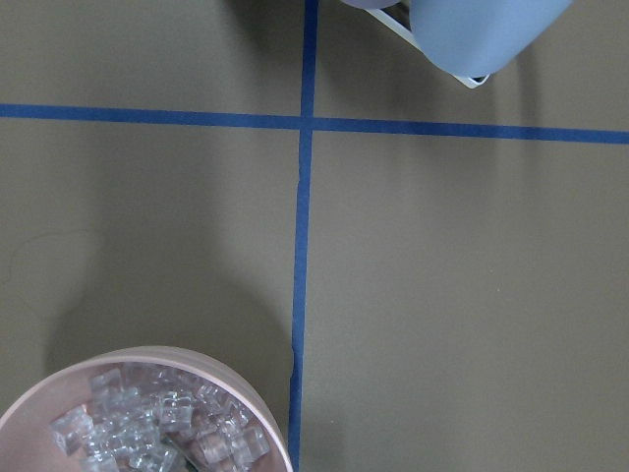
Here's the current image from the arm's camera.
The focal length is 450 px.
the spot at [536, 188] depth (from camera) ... 36.3 centimeters
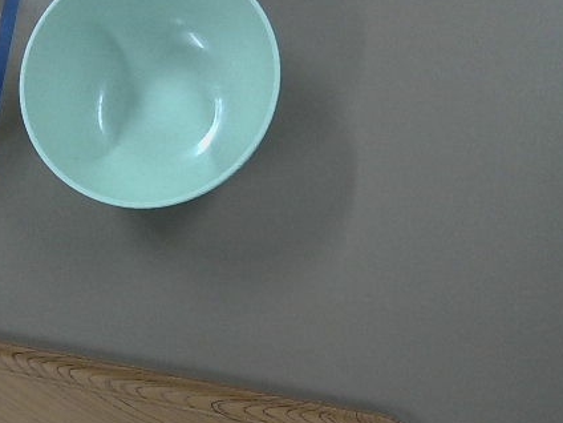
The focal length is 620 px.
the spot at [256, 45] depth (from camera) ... 32.1 centimeters
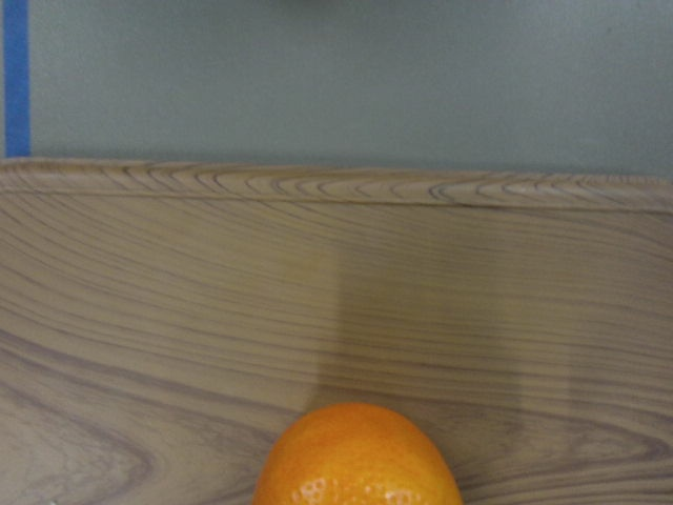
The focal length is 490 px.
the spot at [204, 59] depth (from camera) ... 19.3 centimeters
